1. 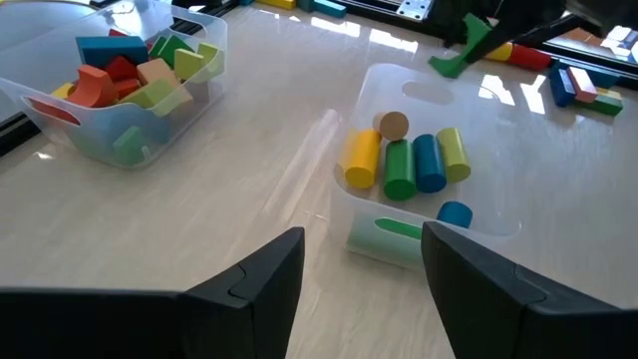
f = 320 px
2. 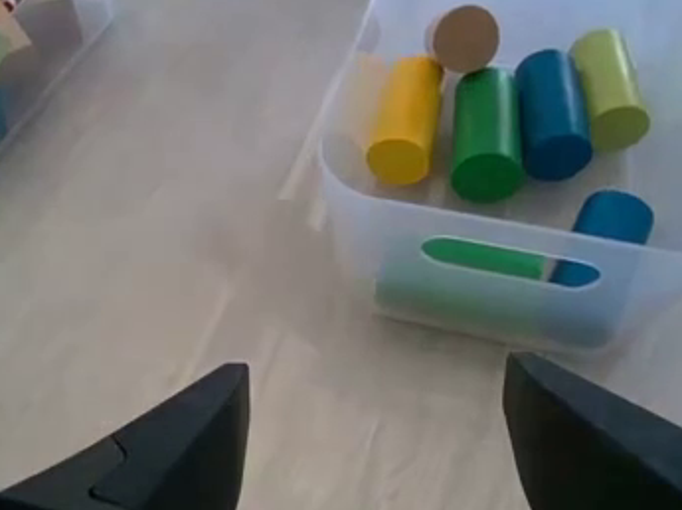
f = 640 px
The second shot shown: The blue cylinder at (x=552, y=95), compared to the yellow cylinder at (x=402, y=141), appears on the right side in the image.
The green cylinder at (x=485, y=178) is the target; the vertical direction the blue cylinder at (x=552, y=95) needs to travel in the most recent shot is down.
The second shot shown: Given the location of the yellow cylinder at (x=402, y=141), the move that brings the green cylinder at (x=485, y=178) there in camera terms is 3.6 cm left, 1.7 cm up and 0.2 cm forward.
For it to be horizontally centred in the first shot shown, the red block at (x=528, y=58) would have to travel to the left.
